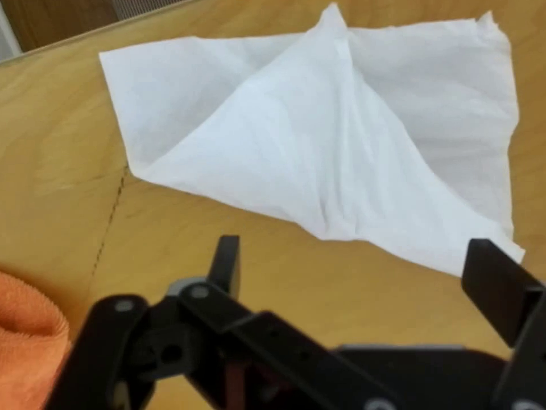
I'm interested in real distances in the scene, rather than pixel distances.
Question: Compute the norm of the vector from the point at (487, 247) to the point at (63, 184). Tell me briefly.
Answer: I'd say 20.7 cm.

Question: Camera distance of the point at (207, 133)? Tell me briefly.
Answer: The depth is 22.0 cm.

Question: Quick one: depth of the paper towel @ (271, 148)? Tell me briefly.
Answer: Looks like 22.3 cm.

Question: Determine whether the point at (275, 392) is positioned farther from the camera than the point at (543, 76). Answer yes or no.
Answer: No.

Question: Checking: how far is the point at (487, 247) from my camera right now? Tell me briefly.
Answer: About 14.5 cm.

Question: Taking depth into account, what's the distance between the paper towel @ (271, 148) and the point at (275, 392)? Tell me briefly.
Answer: That's roughly 15.6 cm.

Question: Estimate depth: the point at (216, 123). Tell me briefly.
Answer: Maybe 21.9 cm.

